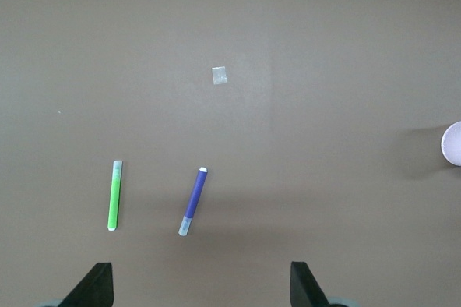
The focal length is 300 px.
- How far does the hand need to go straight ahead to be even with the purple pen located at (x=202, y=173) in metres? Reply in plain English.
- The approach depth from the fingertips to the purple pen located at (x=202, y=173) is about 0.389 meters.
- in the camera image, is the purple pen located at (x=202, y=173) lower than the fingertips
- No.
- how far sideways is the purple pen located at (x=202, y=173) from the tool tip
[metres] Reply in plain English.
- The off-center distance of the purple pen located at (x=202, y=173) from the gripper centerline is 0.025 meters left.
